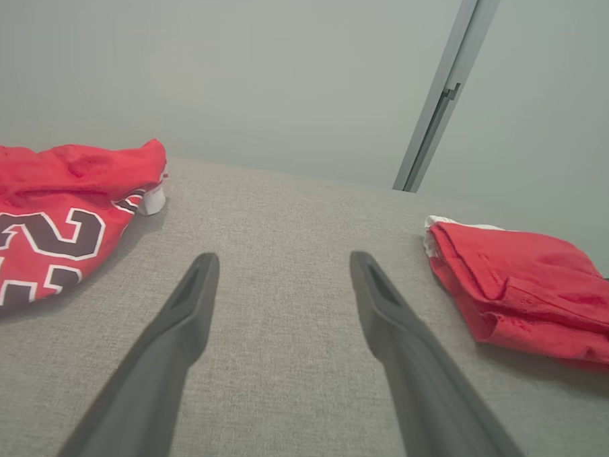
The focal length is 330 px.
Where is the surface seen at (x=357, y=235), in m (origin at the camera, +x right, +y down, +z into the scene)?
(0.053, 0.007, 0.337)

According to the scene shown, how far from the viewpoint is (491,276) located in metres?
0.254

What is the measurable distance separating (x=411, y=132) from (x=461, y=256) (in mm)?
533

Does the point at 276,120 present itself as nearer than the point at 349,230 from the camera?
No

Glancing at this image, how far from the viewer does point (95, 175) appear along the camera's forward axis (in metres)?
0.241

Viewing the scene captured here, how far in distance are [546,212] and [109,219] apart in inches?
39.62

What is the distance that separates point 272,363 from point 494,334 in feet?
0.481

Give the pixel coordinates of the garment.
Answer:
(540,285)

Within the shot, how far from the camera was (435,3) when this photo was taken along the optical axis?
2.027ft

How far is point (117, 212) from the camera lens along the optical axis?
0.784 feet

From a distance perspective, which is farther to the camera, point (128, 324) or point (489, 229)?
point (489, 229)

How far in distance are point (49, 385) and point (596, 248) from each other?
0.601 metres

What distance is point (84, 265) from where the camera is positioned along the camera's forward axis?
0.209m

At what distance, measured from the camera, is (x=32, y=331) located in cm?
18.6

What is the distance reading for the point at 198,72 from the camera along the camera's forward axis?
64.0 centimetres

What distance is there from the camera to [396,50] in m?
0.654

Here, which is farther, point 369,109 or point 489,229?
point 369,109

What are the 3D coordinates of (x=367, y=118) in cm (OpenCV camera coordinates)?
(13.3, -23.4, 72.0)
